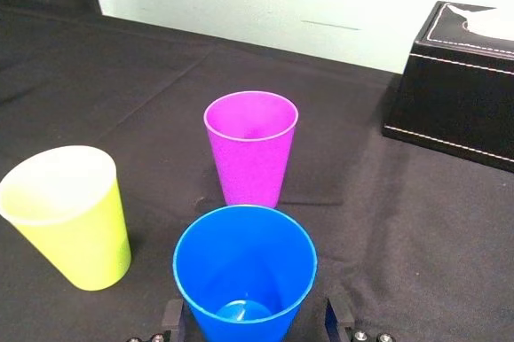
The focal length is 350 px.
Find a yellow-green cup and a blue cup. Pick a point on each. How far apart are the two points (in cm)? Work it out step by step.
Yellow-green cup: at (59, 198), depth ≈ 22.4 cm
Blue cup: at (244, 262), depth ≈ 20.6 cm
Offset in the image plane ≈ 12.5 cm
Depth offset = 22.4 − 20.6 = 1.8 cm
Straight-line distance = √(offset in the image plane² + depth offset²) = √(12.5² + 1.8²) = 12.6 cm
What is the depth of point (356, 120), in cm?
37.6
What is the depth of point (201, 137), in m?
0.360
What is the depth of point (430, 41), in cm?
28.8
